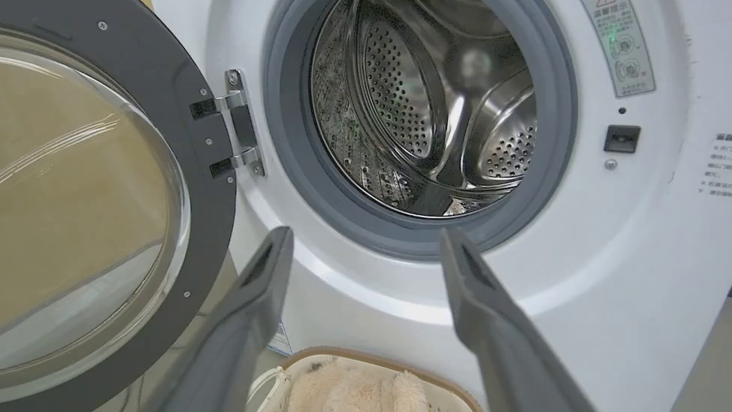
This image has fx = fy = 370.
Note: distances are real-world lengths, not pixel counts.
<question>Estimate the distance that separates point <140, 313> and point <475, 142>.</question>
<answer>63.0 centimetres</answer>
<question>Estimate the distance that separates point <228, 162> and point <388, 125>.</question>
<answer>38.8 centimetres</answer>
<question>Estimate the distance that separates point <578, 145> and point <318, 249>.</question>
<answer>35.3 centimetres</answer>
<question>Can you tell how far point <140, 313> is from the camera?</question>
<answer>41.1 centimetres</answer>
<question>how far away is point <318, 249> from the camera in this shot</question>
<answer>53.5 centimetres</answer>
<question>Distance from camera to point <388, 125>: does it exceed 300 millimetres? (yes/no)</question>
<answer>Yes</answer>
